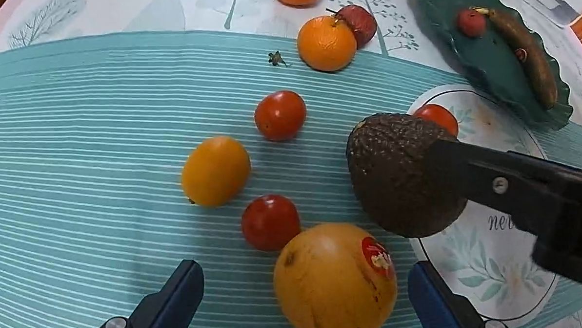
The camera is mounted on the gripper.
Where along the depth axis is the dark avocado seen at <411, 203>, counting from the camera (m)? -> 0.126m.
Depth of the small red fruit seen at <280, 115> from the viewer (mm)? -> 157mm.
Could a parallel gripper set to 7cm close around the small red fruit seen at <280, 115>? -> Yes.
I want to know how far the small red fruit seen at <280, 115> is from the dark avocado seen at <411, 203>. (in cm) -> 8.1cm.
